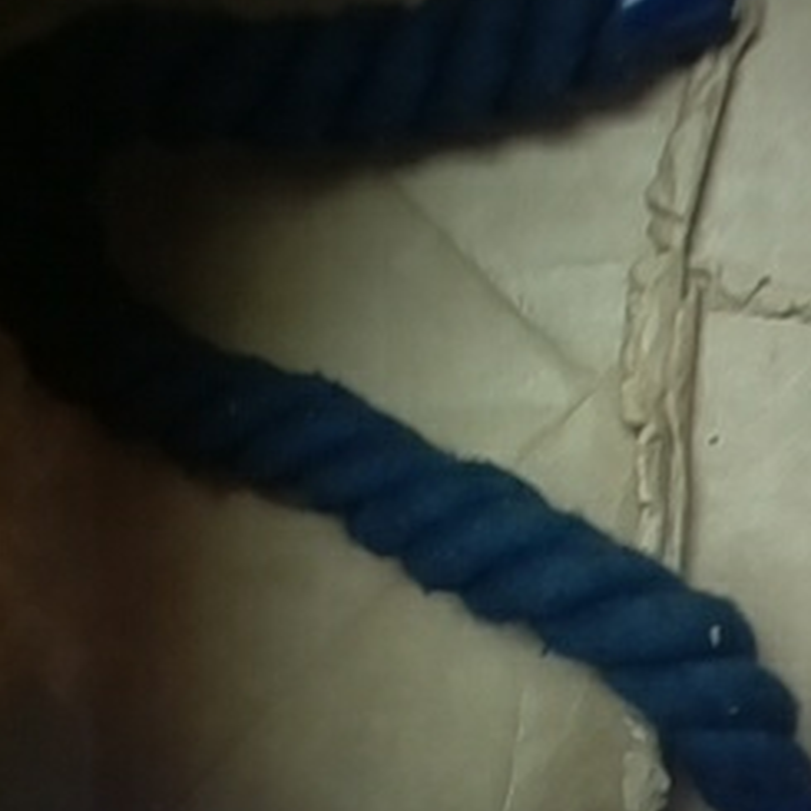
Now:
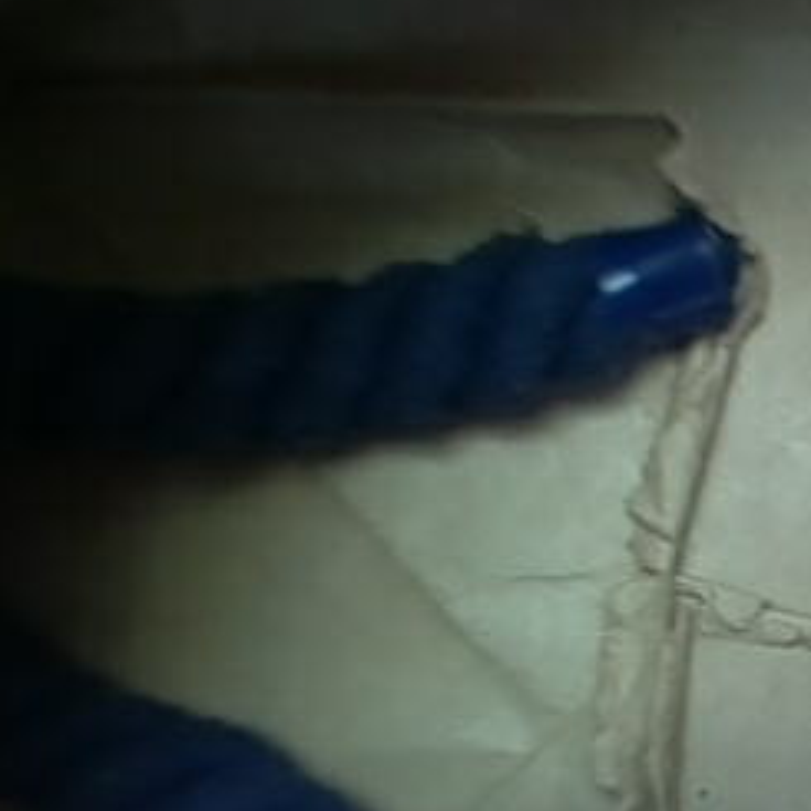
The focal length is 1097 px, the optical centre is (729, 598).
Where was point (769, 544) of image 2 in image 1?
[767, 230]
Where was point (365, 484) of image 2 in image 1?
[430, 187]
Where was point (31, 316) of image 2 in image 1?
[156, 34]
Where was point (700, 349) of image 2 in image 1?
[705, 60]
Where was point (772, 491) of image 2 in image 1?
[770, 184]
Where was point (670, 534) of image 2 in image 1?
[682, 217]
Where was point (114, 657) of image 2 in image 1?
[227, 333]
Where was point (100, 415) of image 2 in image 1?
[214, 116]
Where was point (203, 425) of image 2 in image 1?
[296, 124]
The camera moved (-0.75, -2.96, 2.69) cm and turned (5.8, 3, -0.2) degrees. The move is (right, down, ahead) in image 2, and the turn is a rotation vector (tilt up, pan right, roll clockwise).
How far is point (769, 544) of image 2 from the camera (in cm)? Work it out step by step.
Match in image 1: (767, 230)
Lens distortion: small
With the camera's turn undone = (767, 230) rotated by (-5.8, -3, 0.2) degrees = (710, 350)
Parallax in y = 350 - 544 = -194 px
Pixels from centre = 350 - 598 = -248 px
Depth = (focal length * move down - pixels from centre * move ahead) / parallax = (1097 * (-2.96) - (-248) * 2.69) / (-194) = (-3247.12 - (-667.12)) / (-194) = -2580 / (-194) = 13.3 cm
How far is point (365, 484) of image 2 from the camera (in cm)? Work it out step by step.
Match in image 1: (430, 187)
Lens distortion: small
With the camera's turn undone = (430, 187) rotated by (-5.8, -3, 0.2) degrees = (379, 303)
Parallax in y = 303 - 484 = -181 px
Pixels from centre = 303 - 598 = -295 px
Depth = (focal length * move down - pixels from centre * move ahead) / parallax = (1097 * (-2.96) - (-295) * 2.69) / (-181) = (-3247.12 - (-793.55)) / (-181) = -2453.57 / (-181) = 13.6 cm
